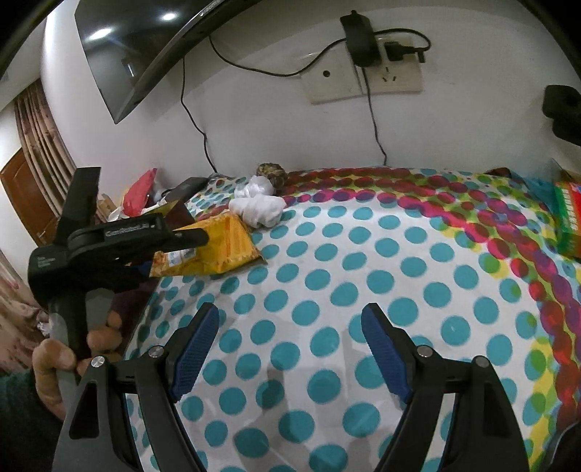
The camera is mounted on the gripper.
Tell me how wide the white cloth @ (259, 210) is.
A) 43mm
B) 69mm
A)
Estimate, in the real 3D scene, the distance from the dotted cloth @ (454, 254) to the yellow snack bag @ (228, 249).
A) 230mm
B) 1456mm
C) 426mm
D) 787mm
A)
